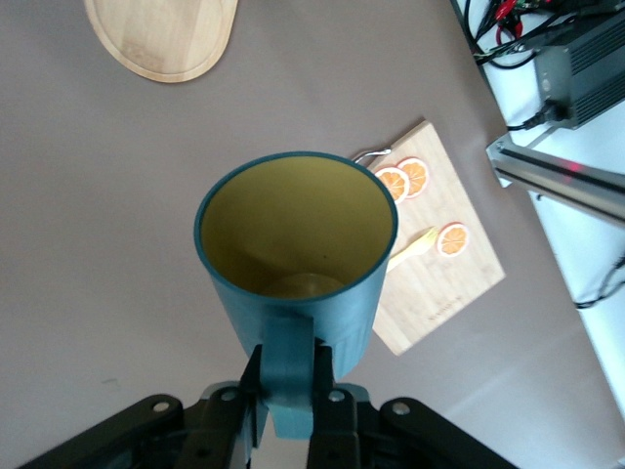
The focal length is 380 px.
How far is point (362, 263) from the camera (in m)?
0.198
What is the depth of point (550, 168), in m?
0.476
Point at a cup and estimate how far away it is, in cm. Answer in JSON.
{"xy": [296, 230], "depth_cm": 19.9}
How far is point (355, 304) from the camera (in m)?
0.143
